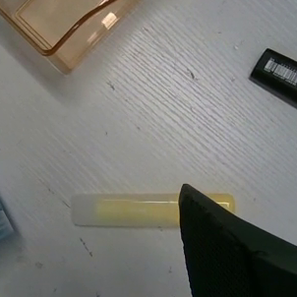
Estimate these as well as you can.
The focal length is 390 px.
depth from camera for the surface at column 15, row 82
Approximately 0.298 meters.
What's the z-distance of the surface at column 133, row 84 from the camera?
Approximately 0.298 meters.
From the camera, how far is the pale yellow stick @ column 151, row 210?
Somewhere near 0.288 meters.
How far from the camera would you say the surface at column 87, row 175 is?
The camera is 0.294 meters from the surface at column 87, row 175.
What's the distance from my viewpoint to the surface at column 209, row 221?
0.111 meters or so.
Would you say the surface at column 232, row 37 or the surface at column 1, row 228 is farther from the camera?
The surface at column 232, row 37 is further.
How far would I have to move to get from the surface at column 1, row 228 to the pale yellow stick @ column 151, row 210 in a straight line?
Best guess: 0.108 meters.
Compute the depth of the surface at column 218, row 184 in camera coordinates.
0.294 meters from the camera.
